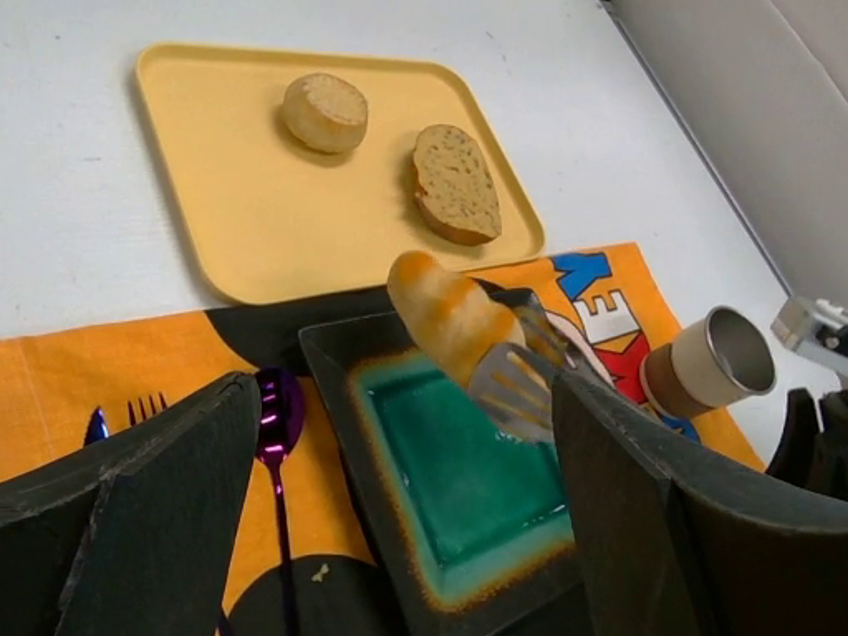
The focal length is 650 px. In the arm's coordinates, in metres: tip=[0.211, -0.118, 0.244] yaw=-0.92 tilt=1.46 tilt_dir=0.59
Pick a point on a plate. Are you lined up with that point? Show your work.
Plate: at (464, 510)
Going straight down, the gripper lands at: (201, 563)
Gap right in the image ≈ 0.154 m
Gap up in the image ≈ 0.044 m
Image right, in the arm's axes = (cos(yaw), sin(yaw)) = (cos(-0.92), sin(-0.92)) = (0.606, -0.796)
Image up, in the arm's axes = (-sin(yaw), cos(yaw)) = (0.796, 0.606)
Move = gap right × image right + gap up × image up = 0.154 × (0.606, -0.796) + 0.044 × (0.796, 0.606) = (0.128, -0.096) m
New position = tip + move = (0.211, -0.118) + (0.128, -0.096) = (0.339, -0.214) m
Length of the move = √(0.128² + (-0.096)²) = 0.160 m
Lined up (within 0.02 m)? 0.160 ≥ 0.02, so no
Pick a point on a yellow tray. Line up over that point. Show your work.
Yellow tray: at (290, 221)
Going straight down, the gripper lands at: (201, 563)
Gap right in the image ≈ 0.021 m
Gap up in the image ≈ 0.230 m
Image right, in the arm's axes = (cos(yaw), sin(yaw)) = (cos(-0.92), sin(-0.92)) = (0.606, -0.796)
Image up, in the arm's axes = (-sin(yaw), cos(yaw)) = (0.796, 0.606)
Move = gap right × image right + gap up × image up = 0.021 × (0.606, -0.796) + 0.230 × (0.796, 0.606) = (0.196, 0.123) m
New position = tip + move = (0.211, -0.118) + (0.196, 0.123) = (0.407, 0.005) m
Length of the move = √(0.196² + 0.123²) = 0.231 m
Lined up before the move (within 0.02 m)? 0.231 ≥ 0.02, so no
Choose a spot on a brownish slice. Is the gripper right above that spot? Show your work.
Brownish slice: at (456, 196)
Going straight down, the gripper lands at: (201, 563)
Gap right in the image ≈ 0.145 m
Gap up in the image ≈ 0.288 m
Image right, in the arm's axes = (cos(yaw), sin(yaw)) = (cos(-0.92), sin(-0.92)) = (0.606, -0.796)
Image up, in the arm's axes = (-sin(yaw), cos(yaw)) = (0.796, 0.606)
Move = gap right × image right + gap up × image up = 0.145 × (0.606, -0.796) + 0.288 × (0.796, 0.606) = (0.317, 0.059) m
New position = tip + move = (0.211, -0.118) + (0.317, 0.059) = (0.528, -0.059) m
Length of the move = √(0.317² + 0.059²) = 0.322 m
Lined up (within 0.02 m)? 0.322 ≥ 0.02, so no
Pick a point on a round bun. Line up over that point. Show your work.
Round bun: at (323, 108)
Going straight down, the gripper lands at: (201, 563)
Gap right in the image ≈ 0.025 m
Gap up in the image ≈ 0.312 m
Image right, in the arm's axes = (cos(yaw), sin(yaw)) = (cos(-0.92), sin(-0.92)) = (0.606, -0.796)
Image up, in the arm's axes = (-sin(yaw), cos(yaw)) = (0.796, 0.606)
Move = gap right × image right + gap up × image up = 0.025 × (0.606, -0.796) + 0.312 × (0.796, 0.606) = (0.264, 0.169) m
New position = tip + move = (0.211, -0.118) + (0.264, 0.169) = (0.475, 0.051) m
Length of the move = √(0.264² + 0.169²) = 0.313 m
Lined up before the move (within 0.02 m)? 0.313 ≥ 0.02, so no
